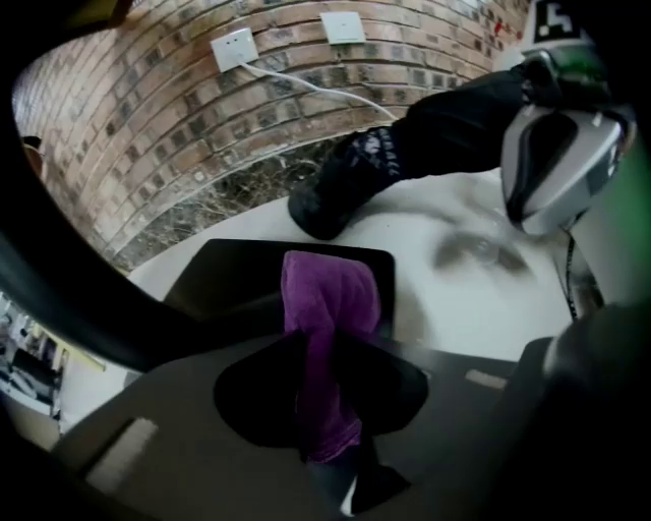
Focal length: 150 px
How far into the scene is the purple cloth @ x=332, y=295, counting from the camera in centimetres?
11.2
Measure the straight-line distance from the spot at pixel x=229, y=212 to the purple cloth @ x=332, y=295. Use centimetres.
44.7
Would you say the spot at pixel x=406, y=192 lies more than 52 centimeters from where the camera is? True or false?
false
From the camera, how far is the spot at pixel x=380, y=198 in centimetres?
31.0
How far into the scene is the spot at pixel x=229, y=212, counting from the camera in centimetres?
41.2
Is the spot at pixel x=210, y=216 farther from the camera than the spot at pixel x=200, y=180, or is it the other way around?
spot at pixel x=210, y=216
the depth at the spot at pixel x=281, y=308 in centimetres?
15.6
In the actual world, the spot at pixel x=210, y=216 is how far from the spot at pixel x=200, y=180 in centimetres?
11.1
